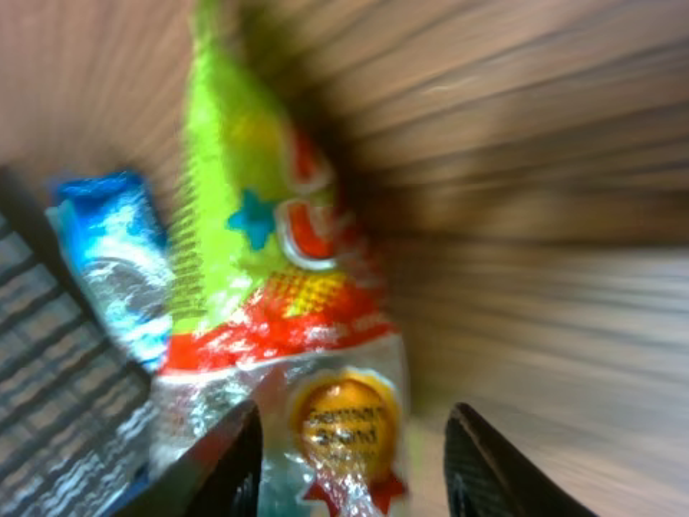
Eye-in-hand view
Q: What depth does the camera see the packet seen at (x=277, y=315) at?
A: 102 mm.
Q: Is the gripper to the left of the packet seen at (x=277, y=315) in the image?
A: No.
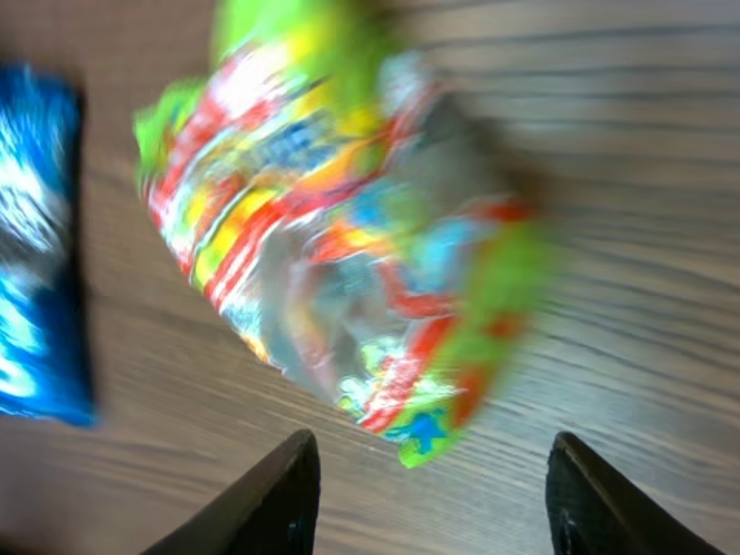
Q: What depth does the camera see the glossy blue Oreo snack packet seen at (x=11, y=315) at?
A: 225 mm.
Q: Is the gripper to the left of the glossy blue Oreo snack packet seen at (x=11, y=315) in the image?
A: No.
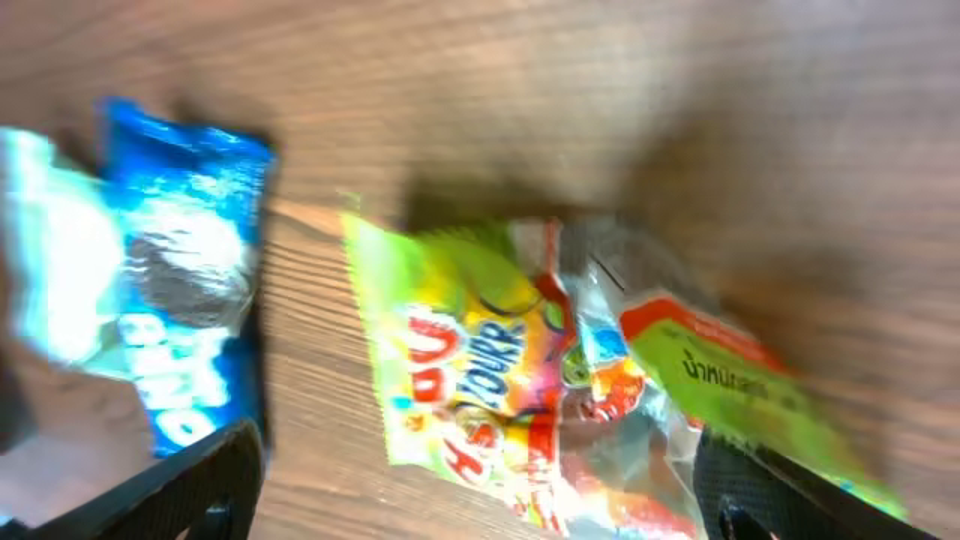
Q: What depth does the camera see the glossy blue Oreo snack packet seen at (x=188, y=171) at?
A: 178 mm.
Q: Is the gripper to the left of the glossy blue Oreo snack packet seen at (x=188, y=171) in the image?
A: No.
